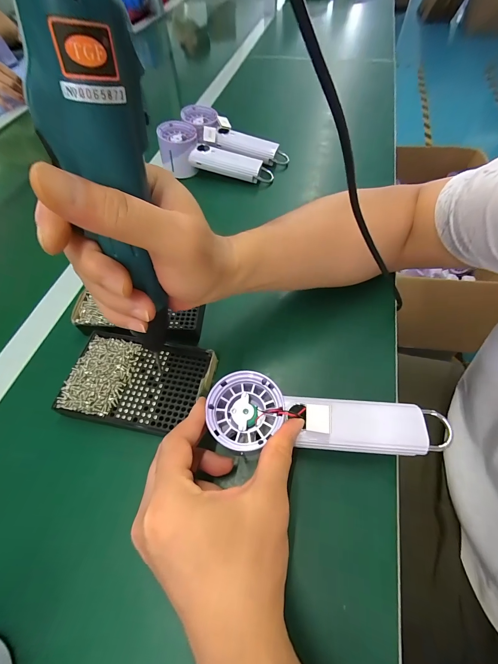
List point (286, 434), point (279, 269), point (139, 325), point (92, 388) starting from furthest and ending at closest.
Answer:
point (92, 388), point (279, 269), point (286, 434), point (139, 325)

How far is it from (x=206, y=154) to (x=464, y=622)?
701 mm

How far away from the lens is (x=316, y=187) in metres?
0.473

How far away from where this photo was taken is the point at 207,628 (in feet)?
0.449

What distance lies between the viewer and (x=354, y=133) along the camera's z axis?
927 millimetres

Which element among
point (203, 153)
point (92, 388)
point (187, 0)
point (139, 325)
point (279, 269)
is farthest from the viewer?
point (187, 0)

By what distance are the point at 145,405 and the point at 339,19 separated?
5.354 feet

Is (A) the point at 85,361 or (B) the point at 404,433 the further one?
(A) the point at 85,361

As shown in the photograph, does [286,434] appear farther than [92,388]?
No

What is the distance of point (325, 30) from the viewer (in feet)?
3.599

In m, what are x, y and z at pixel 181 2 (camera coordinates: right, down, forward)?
(-0.430, -2.096, 1.770)

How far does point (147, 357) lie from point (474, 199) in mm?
329

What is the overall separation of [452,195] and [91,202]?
0.947 ft

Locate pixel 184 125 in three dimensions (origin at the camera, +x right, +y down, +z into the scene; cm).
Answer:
(-10.8, -34.4, 46.4)

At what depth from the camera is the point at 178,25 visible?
1.977m

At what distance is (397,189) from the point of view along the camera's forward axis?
0.291 m

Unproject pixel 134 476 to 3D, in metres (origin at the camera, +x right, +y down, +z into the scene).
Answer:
(-0.132, 0.166, 0.320)

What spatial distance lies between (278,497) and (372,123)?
3.713 ft

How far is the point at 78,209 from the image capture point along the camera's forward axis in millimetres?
118

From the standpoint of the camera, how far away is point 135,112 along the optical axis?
12.8cm

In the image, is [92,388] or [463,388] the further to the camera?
[463,388]

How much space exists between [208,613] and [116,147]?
0.756 ft

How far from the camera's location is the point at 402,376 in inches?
19.04
